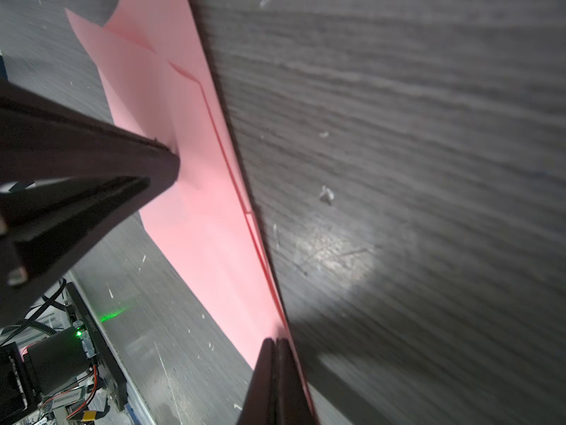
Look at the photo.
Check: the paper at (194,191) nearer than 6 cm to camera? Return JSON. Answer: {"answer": false}
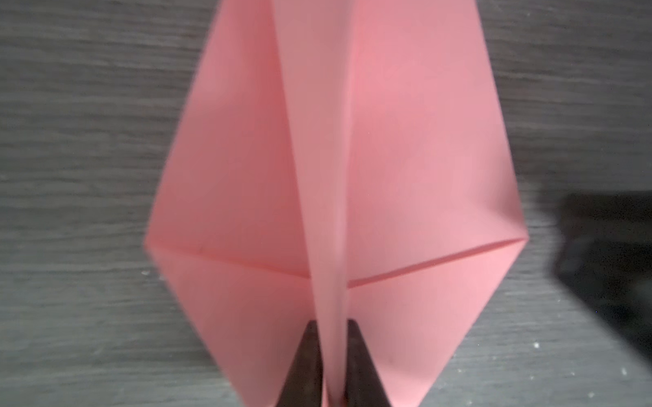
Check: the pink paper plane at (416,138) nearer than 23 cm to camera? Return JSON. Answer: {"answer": true}
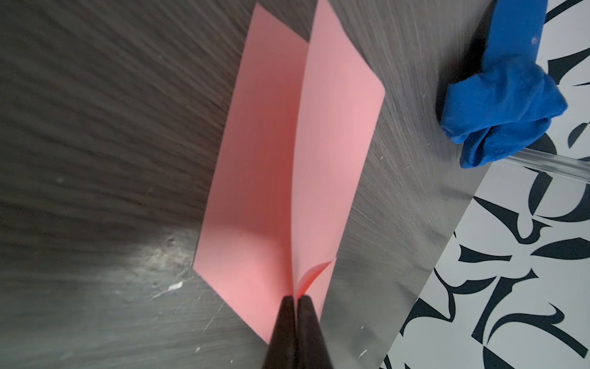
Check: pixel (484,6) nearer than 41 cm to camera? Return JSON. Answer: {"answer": true}
